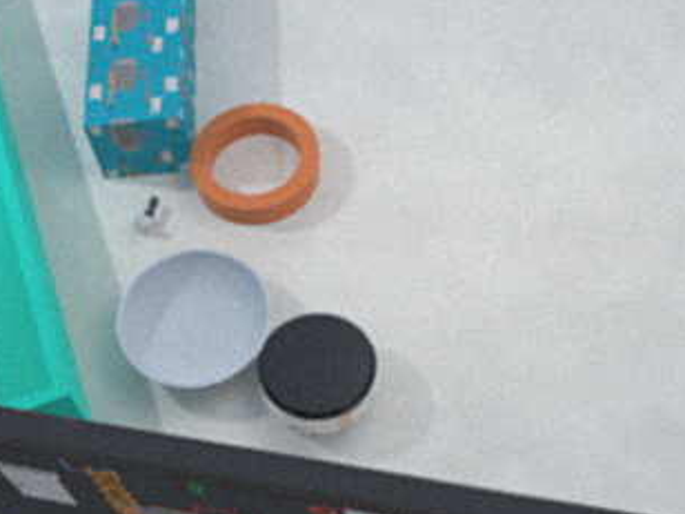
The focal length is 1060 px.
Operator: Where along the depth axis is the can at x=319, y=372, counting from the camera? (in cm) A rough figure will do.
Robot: 75
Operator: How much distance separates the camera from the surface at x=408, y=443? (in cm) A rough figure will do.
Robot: 75
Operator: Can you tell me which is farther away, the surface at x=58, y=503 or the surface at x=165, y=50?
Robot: surface at x=165, y=50
